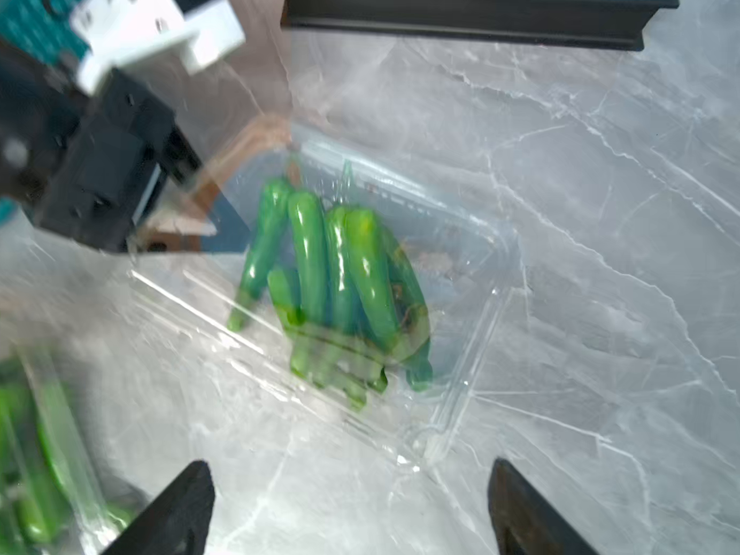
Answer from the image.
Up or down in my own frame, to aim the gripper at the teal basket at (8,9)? Move up.
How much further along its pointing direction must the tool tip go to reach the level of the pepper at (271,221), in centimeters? 14.7 cm ahead.
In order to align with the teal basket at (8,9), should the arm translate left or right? Left, no doubt.
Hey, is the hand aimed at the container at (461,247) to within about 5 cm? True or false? false
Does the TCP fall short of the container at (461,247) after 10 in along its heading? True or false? false
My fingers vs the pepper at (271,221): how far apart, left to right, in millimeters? Should be 48 mm to the left.
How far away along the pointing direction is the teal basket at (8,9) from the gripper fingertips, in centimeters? 20.2 cm ahead.
